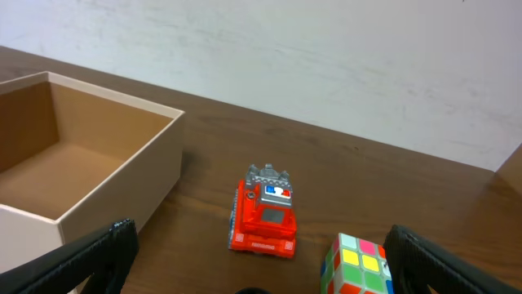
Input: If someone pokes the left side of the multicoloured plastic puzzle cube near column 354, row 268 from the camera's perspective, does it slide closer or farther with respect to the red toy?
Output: farther
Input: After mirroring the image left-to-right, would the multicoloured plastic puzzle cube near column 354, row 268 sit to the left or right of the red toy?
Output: left
